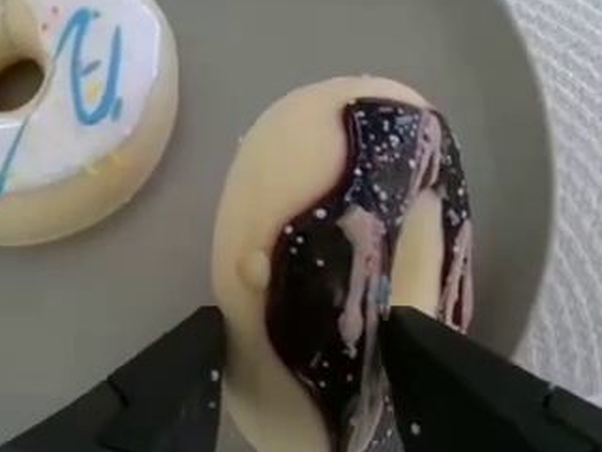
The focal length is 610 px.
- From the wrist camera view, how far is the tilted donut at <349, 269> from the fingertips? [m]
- That's about 0.020 meters.
